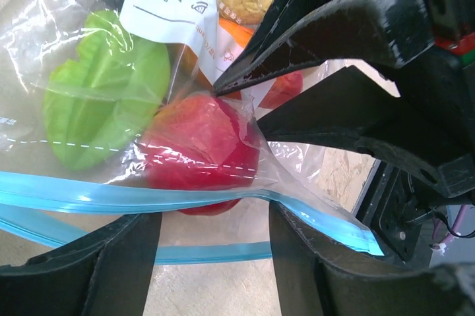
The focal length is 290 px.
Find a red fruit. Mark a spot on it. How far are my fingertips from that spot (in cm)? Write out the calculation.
Where the fingertips would meet: pixel (214, 206), depth ≈ 14.8 cm
Red fruit: pixel (198, 144), depth ≈ 14.4 cm
Forward = object depth - fingertip depth = 14.4 - 14.8 = -0.4 cm
Right of the fingertips ≈ -0.8 cm
Down from the fingertips ≈ -3.2 cm
Straight-line distance = √(forward² + right² + down²) = √((-0.4)² + (-0.8)² + (-3.2)²) = 3.3 cm
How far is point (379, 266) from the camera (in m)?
0.065
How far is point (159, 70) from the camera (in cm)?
15.5
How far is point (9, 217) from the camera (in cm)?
11.7
